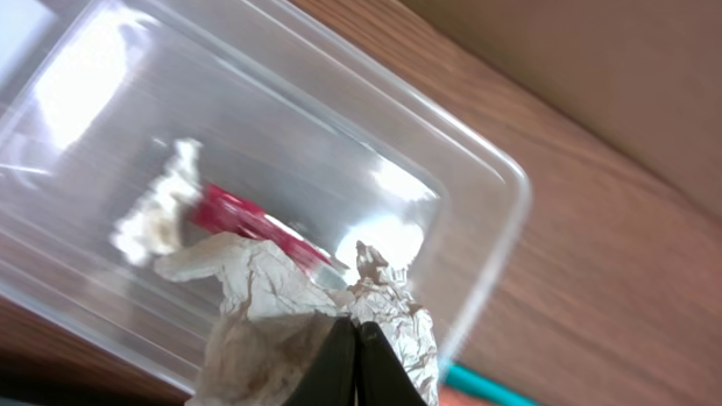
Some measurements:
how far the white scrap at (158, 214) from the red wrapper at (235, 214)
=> around 2.1 in
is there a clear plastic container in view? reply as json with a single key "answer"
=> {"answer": "yes"}
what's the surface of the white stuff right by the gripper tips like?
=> crumpled and wrinkled
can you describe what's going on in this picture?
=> a dark gripper is at the bottom of the view, right by some crumpled white material. behind it, a clear plastic container sits on a brown wood-look surface, with a reddish-pink piece and another crumpled white scrap inside.
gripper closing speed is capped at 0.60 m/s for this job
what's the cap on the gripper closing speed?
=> 0.60 m/s
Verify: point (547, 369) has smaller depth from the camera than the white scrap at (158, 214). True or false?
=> false
